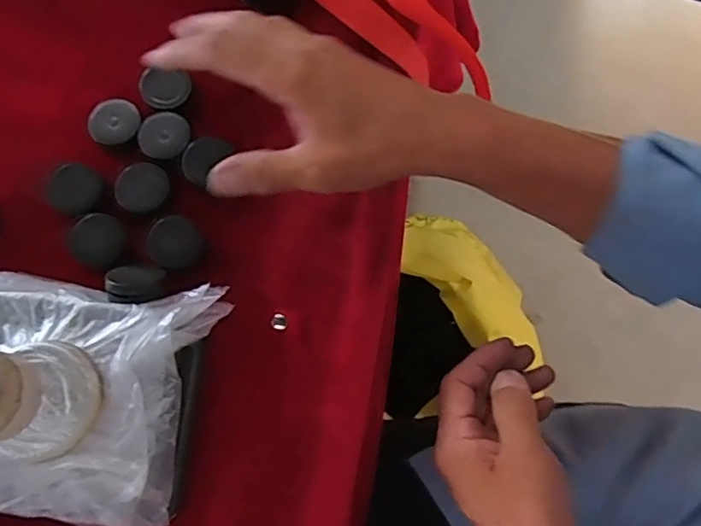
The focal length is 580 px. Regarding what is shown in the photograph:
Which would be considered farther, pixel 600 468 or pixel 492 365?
pixel 600 468

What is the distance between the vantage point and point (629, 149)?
30.7 centimetres

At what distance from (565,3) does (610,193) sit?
3.870 feet

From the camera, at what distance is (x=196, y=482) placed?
31.7 cm

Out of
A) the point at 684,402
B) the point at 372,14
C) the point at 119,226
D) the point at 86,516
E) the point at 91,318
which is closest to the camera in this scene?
the point at 86,516

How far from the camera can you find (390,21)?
39.0 cm

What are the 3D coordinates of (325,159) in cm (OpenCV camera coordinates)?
(-1.3, -5.3, 29.3)

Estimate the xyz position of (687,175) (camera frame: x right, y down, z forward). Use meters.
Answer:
(0.176, -0.046, 0.301)

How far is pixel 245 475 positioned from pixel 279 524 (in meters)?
0.03

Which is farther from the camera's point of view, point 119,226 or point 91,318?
point 119,226

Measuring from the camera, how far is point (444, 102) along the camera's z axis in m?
0.30

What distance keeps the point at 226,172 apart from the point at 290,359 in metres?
0.11

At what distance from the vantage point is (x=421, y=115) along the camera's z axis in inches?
11.59

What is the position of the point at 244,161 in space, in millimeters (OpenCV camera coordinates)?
(-56, -54, 308)

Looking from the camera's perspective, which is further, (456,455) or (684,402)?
(684,402)

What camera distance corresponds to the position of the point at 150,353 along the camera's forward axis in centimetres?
29.4

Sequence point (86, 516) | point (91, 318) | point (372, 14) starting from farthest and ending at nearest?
1. point (372, 14)
2. point (91, 318)
3. point (86, 516)

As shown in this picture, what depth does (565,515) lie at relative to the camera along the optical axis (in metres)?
0.29

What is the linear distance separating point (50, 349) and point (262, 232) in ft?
0.42

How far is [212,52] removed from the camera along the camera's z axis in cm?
29.6

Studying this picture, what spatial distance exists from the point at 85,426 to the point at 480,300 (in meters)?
0.49

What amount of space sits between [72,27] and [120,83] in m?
0.06

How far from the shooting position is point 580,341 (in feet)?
3.45
